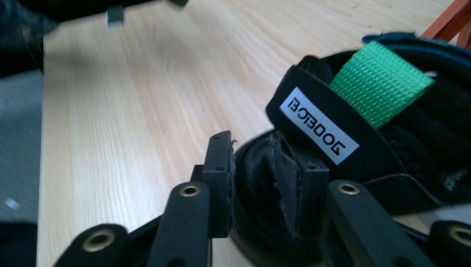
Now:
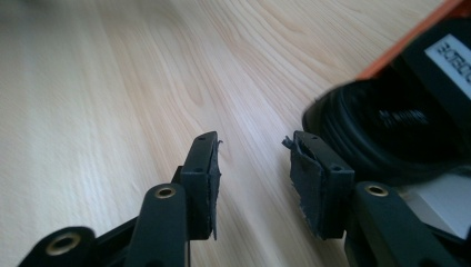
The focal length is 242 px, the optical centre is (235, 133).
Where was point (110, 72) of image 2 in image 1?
[136, 117]
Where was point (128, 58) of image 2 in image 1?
[151, 103]
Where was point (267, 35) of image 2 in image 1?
[274, 64]
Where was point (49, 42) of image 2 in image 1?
[90, 98]
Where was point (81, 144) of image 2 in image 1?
[113, 182]
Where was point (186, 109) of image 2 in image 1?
[200, 144]
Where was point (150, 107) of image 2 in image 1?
[169, 145]
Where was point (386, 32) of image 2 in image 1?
hidden
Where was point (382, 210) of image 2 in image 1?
on the gripper
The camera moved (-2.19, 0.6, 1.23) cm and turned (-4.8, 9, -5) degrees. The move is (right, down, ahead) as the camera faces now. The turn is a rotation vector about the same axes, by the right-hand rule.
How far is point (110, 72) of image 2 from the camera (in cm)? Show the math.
Match in image 1: (136, 117)
Lens distortion: small
Corrected for the turn = (136, 117) rotated by (4.8, -9, 5) degrees = (90, 83)
Parallax in x = 90 − 110 = -20 px
Pixels from centre = 90 − 235 = -145 px
Depth = (focal length × move right − pixels from centre × move ahead) ÷ parallax = (242 × (-2.19) − (-145) × 1.23) ÷ (-20) = (-529.98 − (-178.35)) ÷ (-20) = -351.63 ÷ (-20) = 17.6 cm
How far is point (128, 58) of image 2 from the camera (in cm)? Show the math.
Match in image 1: (151, 103)
Lens distortion: small
Corrected for the turn = (151, 103) rotated by (4.8, -9, 5) degrees = (108, 70)
Parallax in x = 108 − 128 = -20 px
Pixels from centre = 108 − 235 = -127 px
Depth = (focal length × move right − pixels from centre × move ahead) ÷ parallax = (242 × (-2.19) − (-127) × 1.23) ÷ (-20) = (-529.98 − (-156.21)) ÷ (-20) = -373.77 ÷ (-20) = 18.7 cm
